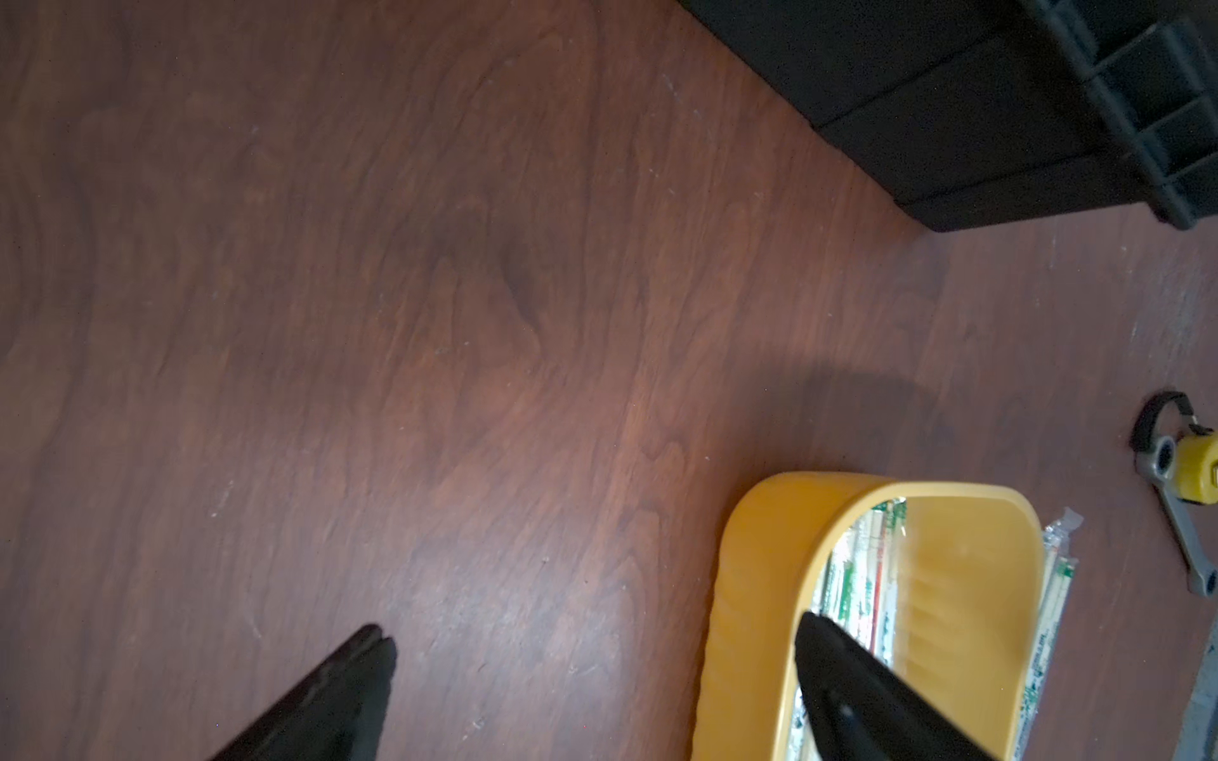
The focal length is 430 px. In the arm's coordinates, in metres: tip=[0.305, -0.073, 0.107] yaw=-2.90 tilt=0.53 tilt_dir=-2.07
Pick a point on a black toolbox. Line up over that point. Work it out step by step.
Black toolbox: at (1008, 109)
Spot straight below the gripper: (520, 494)
Error right in the picture: about 0.171 m
Error up in the picture: about 0.140 m
Picture right, in the arm's axes = (cos(yaw), sin(yaw)) = (cos(-2.90), sin(-2.90)) = (-0.971, -0.239)
Picture up, in the arm's axes = (-sin(yaw), cos(yaw)) = (0.239, -0.971)
Move = error right * picture right + error up * picture up = 0.171 * (-0.971, -0.239) + 0.140 * (0.239, -0.971) = (-0.133, -0.177) m
Goal = tip + move = (0.305, -0.073) + (-0.133, -0.177) = (0.172, -0.250) m
Length of the move = sqrt((-0.133)^2 + (-0.177)^2) = 0.221 m
Already lined up (within 0.02 m)? 0.221 >= 0.02, so no
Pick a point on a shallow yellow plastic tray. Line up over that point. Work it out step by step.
Shallow yellow plastic tray: at (970, 569)
Spot straight below the gripper: (520, 494)
Error right in the picture: about 0.241 m
Error up in the picture: about -0.057 m
Picture right, in the arm's axes = (cos(yaw), sin(yaw)) = (cos(-2.90), sin(-2.90)) = (-0.971, -0.239)
Picture up, in the arm's axes = (-sin(yaw), cos(yaw)) = (0.239, -0.971)
Move = error right * picture right + error up * picture up = 0.241 * (-0.971, -0.239) + (-0.057) * (0.239, -0.971) = (-0.248, -0.002) m
Goal = tip + move = (0.305, -0.073) + (-0.248, -0.002) = (0.057, -0.075) m
Length of the move = sqrt((-0.248)^2 + (-0.002)^2) = 0.248 m
Already lined up (within 0.02 m)? 0.248 >= 0.02, so no
